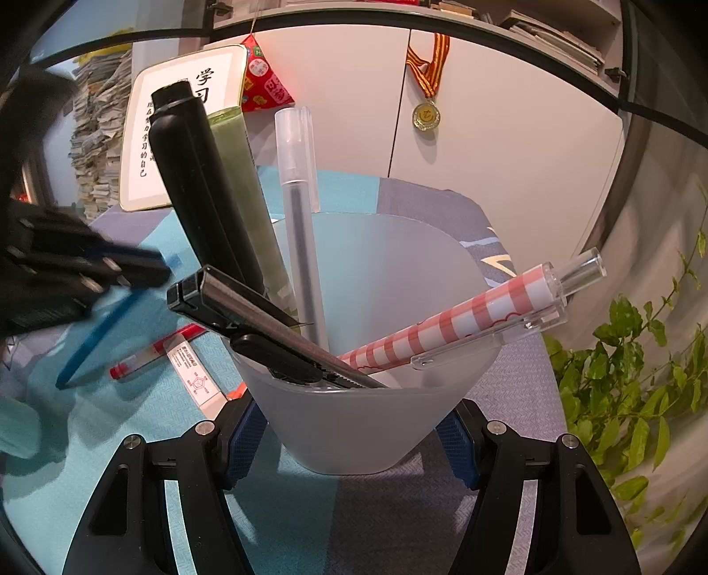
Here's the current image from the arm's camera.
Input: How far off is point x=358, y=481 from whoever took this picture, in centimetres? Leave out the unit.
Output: 10.8
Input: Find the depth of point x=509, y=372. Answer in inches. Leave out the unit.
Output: 6.4
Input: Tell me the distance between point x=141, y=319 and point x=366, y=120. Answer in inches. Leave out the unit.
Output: 21.3
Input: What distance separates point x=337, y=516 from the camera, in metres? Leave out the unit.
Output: 0.094
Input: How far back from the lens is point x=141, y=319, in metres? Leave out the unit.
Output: 0.161
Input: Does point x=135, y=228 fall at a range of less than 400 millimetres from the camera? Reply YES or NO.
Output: YES
